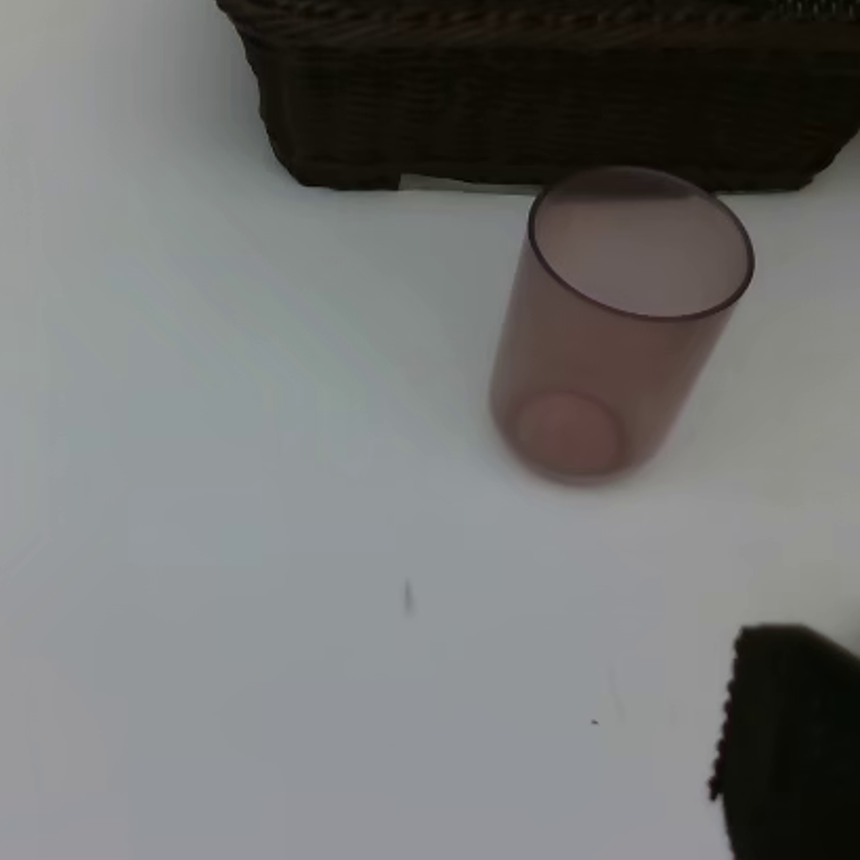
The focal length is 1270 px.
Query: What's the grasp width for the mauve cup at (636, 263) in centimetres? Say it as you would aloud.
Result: six centimetres
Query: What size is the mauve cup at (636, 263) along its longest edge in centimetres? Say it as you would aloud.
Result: eleven centimetres
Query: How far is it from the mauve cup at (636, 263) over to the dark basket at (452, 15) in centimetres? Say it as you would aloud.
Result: eleven centimetres
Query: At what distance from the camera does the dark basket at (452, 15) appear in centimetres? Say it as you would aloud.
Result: forty-six centimetres
